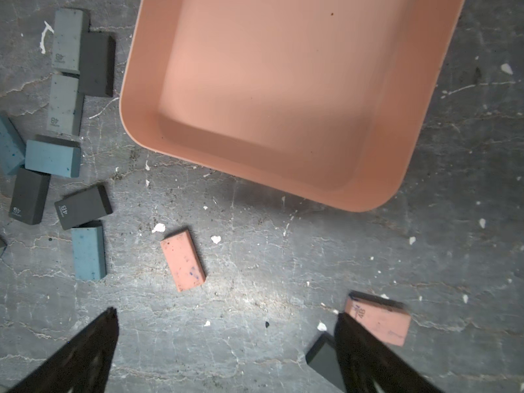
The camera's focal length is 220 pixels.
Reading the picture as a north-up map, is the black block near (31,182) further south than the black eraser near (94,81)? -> yes
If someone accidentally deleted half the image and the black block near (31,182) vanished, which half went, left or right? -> left
